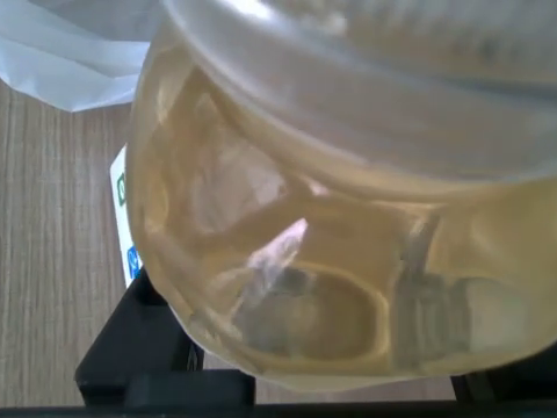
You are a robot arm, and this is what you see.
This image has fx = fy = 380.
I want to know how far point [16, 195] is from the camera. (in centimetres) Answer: 21.4 centimetres
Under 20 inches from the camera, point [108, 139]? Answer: Yes
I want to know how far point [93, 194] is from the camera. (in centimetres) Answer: 23.7 centimetres
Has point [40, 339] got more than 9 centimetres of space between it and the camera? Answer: Yes
